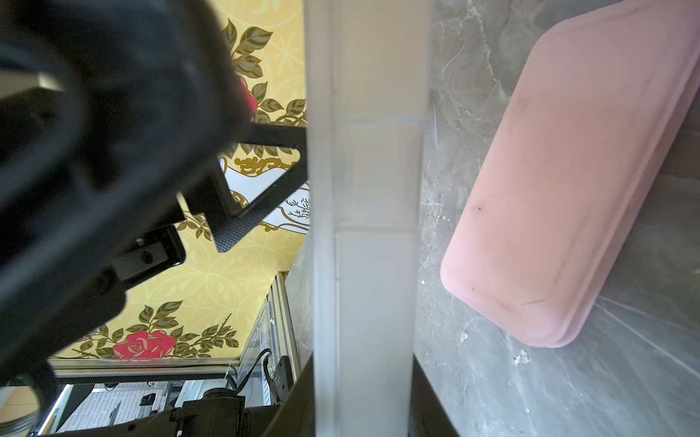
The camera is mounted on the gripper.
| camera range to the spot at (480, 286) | 6.8 in |
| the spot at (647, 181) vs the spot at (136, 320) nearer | the spot at (647, 181) |
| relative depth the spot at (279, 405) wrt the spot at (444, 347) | 6.3 in |
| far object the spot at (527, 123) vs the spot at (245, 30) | the spot at (245, 30) |
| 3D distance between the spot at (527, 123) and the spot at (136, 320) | 30.9 in |
